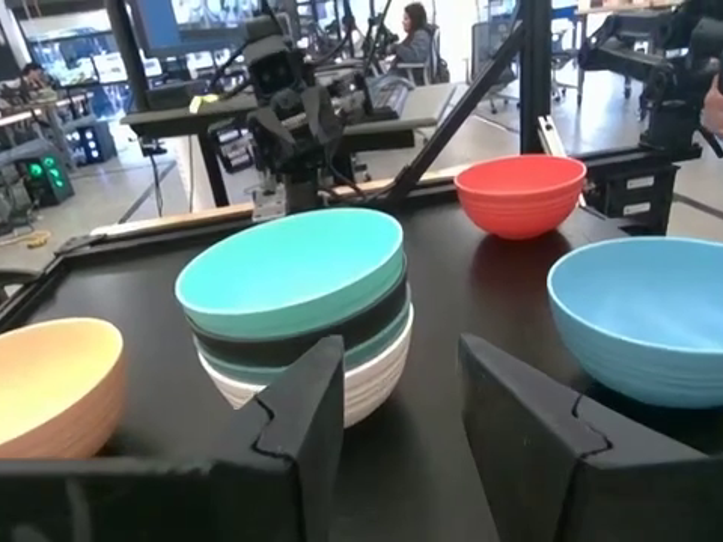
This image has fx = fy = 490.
How far away does pixel (433, 366) sit from the point where this was shot in inches? Tell me briefly.
Answer: Somewhere near 15.7 inches.
What depth does the camera see pixel (348, 231) at in inches? Answer in a sentence.
Answer: Pixel (348, 231) sits about 13.7 inches away.
Roughly how much farther back than pixel (609, 322) is pixel (101, 48) in inches? Tell me briefly.
Answer: Roughly 177.2 inches.
How far is pixel (690, 422) from me, looking through this camera in inches? Answer in a sentence.
Answer: I'd say 12.4 inches.
Guess how far pixel (232, 377) is from the lens. Give it in inches. Answer in a sentence.
Answer: I'd say 11.1 inches.
From where this photo was taken, how far away is pixel (720, 396) in inches? Tell me briefly.
Answer: About 10.8 inches.
Distance of pixel (232, 377) relative to pixel (720, 396) in inches? Tell me briefly.
Answer: Around 11.0 inches, point to point.
